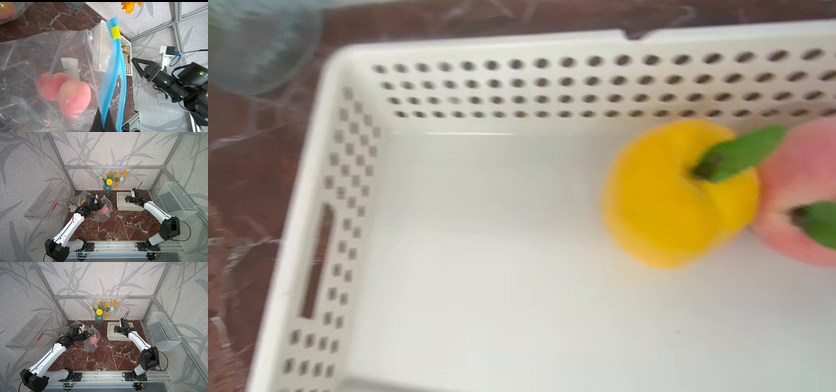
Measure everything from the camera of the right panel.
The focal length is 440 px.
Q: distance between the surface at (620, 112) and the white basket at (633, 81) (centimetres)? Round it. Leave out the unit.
3
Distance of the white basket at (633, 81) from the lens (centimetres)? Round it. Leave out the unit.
28
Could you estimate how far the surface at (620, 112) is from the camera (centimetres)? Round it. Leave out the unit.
31
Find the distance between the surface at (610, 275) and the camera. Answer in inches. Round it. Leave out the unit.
11
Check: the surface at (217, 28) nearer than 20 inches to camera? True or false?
true
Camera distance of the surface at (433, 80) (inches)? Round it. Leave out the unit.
11
